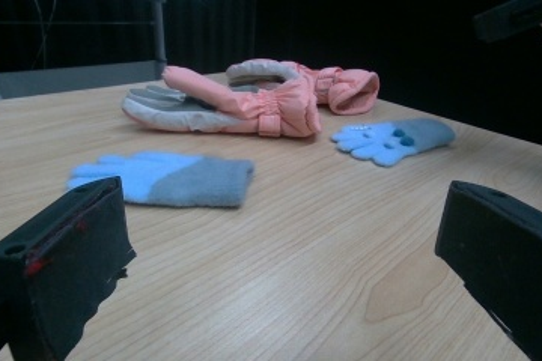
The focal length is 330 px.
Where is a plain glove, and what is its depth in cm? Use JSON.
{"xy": [164, 179], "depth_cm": 24.0}
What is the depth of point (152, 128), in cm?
35.1
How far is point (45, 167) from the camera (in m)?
0.266
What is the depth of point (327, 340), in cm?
14.5
